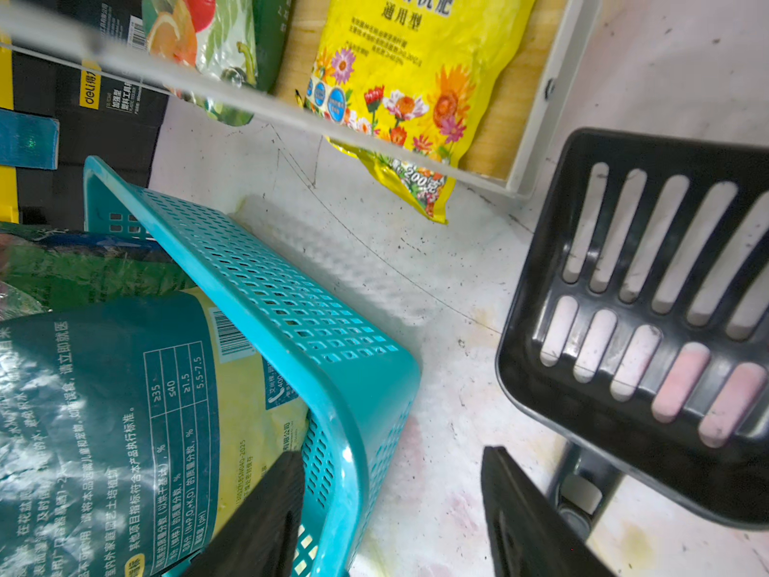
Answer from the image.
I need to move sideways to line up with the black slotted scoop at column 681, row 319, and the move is 11.7 centimetres to the right.
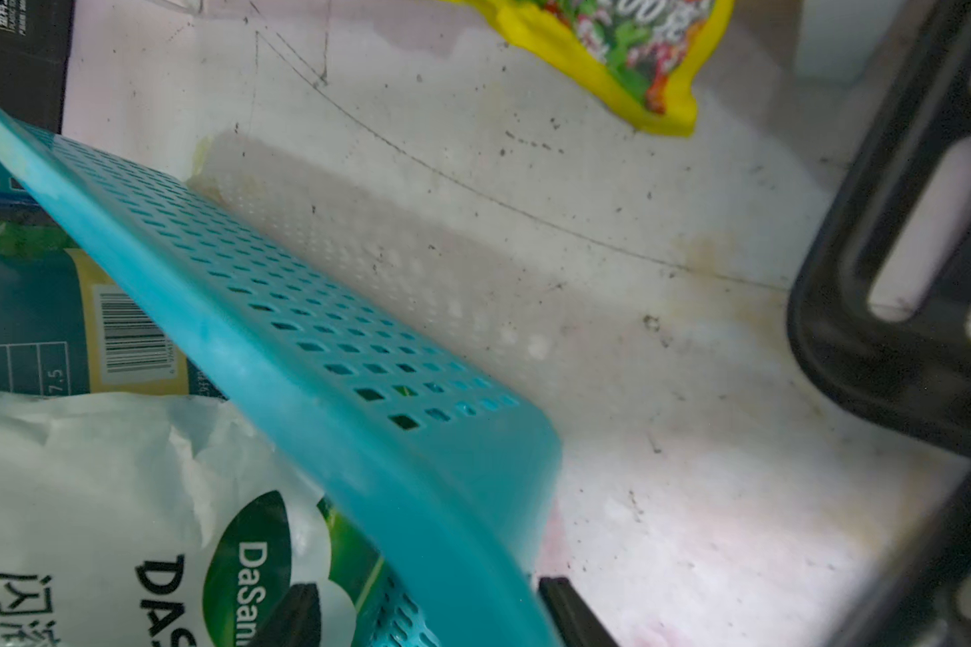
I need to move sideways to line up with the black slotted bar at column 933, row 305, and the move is 10.6 centimetres to the right.
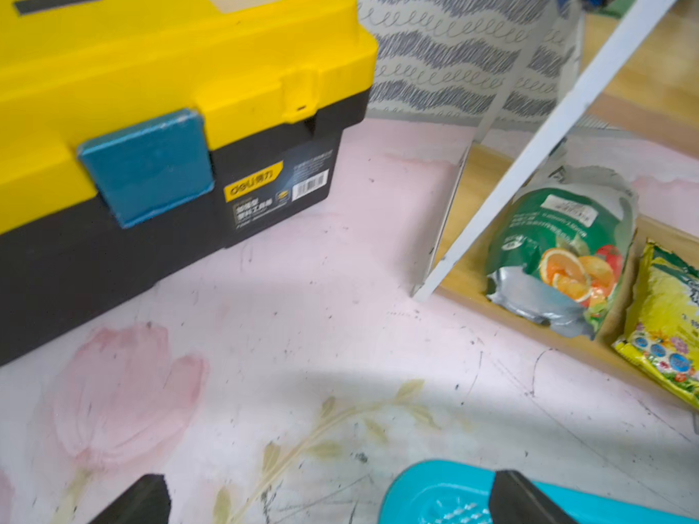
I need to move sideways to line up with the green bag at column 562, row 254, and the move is 18.1 centimetres to the right.
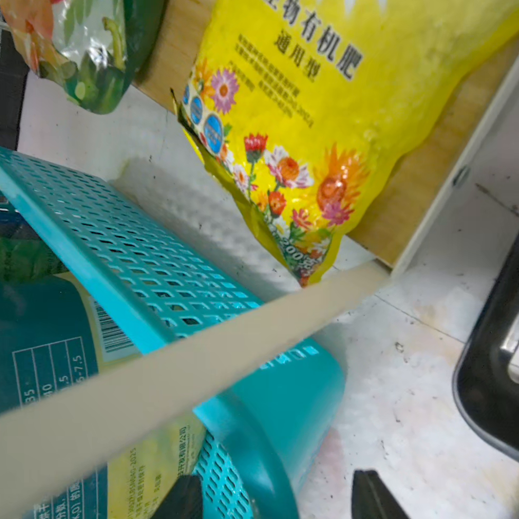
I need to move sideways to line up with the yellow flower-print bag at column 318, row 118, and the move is 1.4 centimetres to the right.
